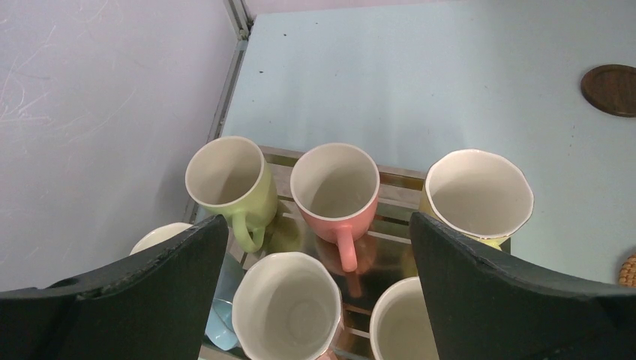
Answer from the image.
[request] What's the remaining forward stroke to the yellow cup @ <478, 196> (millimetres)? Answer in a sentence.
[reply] The axial distance from the jaws to the yellow cup @ <478, 196> is 105 mm.
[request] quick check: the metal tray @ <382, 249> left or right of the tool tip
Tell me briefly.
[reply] The metal tray @ <382, 249> lies to the gripper's right.
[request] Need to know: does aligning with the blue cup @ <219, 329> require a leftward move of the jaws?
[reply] yes
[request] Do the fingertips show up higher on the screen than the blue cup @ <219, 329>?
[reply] Yes.
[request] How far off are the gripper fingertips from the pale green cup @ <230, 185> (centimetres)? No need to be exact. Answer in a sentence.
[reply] Measured from the fingertips, the pale green cup @ <230, 185> is 26 cm away.
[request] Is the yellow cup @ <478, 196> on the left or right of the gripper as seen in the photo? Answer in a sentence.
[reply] Aligning the TCP with the yellow cup @ <478, 196> requires a shift to the right.
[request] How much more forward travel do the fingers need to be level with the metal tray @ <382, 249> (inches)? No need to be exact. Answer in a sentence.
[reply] Ignoring sideways offset, the metal tray @ <382, 249> is ahead of the fingertips along the tool axis by 4 in.
